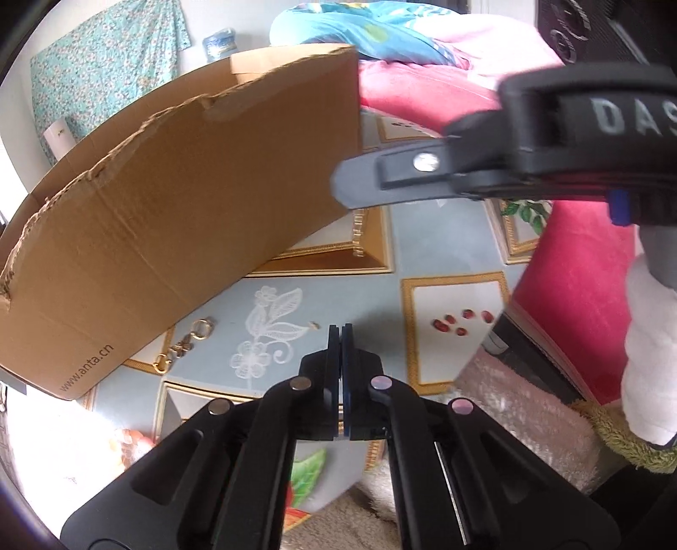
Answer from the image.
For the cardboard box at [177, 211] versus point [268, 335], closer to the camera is the cardboard box at [177, 211].
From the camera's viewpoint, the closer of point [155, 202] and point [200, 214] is point [155, 202].
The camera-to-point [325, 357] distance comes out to 3.8 inches.
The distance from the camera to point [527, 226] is 5.9 inches.
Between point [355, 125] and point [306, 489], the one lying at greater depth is point [355, 125].
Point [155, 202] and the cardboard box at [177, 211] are 0.5 inches apart.
